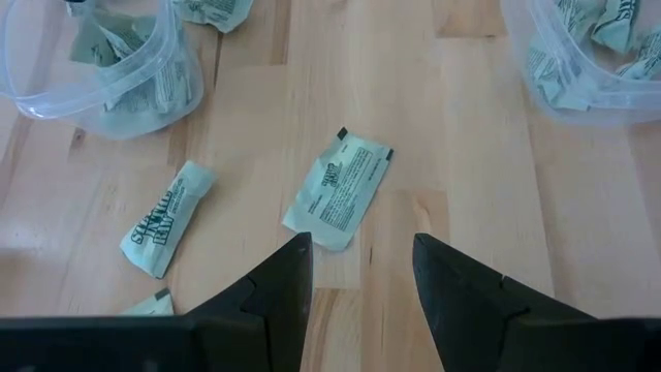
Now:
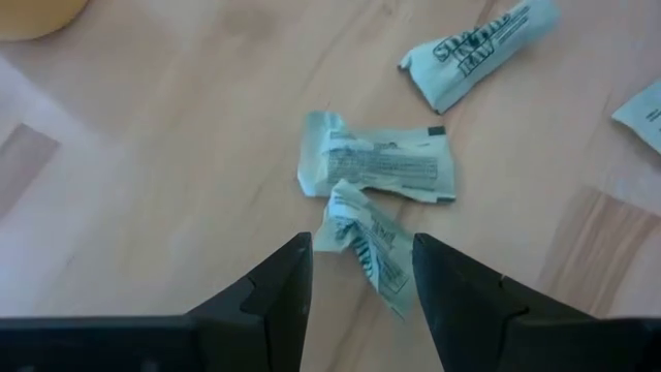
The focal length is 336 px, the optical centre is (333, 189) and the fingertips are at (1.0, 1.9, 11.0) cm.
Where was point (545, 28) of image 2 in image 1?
[203, 186]
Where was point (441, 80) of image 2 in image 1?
[147, 255]
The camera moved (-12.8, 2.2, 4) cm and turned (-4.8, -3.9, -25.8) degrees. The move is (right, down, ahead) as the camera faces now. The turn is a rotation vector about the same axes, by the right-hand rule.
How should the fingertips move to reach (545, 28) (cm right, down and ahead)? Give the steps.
In image 1: (203, 186)
Lens distortion: small
Without the rotation = (203, 186) rotated by (4.8, 3.9, 25.8) degrees = (247, 108)
Shift in x = 247 - 545 = -298 px
Pixels from centre = 247 - 333 = -86 px
Depth = (focal length * move right - pixels from centre * move ahead) / shift = (336 * (-12.8) - (-86) * 4) / (-298) = (-4300.8 - (-344)) / (-298) = -3956.8 / (-298) = 13.3 cm
Right of the camera ≈ 8.5 cm
Down from the camera ≈ -6.5 cm
From the fingertips = (right, down, depth) - fingertips = (8.5, -6.5, 13.3) - (1.0, 1.9, 11.0) = (7.5, -8.4, 2.3) cm
Between the fingers? no
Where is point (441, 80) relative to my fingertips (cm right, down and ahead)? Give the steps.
In image 1: (147, 255)
Lens distortion: small
Without the rotation = (147, 255) rotated by (4.8, 3.9, 25.8) degrees = (172, 146)
Shift in x = 172 - 441 = -269 px
Pixels from centre = 172 - 333 = -161 px
Depth = (focal length * move right - pixels from centre * move ahead) / shift = (336 * (-12.8) - (-161) * 4) / (-269) = (-4300.8 - (-644)) / (-269) = -3656.8 / (-269) = 13.6 cm
Right of the camera = (x - centre x) * depth / focal length = (441 - 333) * 13.6 / 336 = 4.4 cm
Down from the camera = (y - centre y) * depth / focal length = (80 - 189) * 13.6 / 336 = -4.4 cm
From the fingertips = (right, down, depth) - fingertips = (4.4, -4.4, 13.6) - (1.0, 1.9, 11.0) = (3.4, -6.3, 2.6) cm
Between the fingers? no
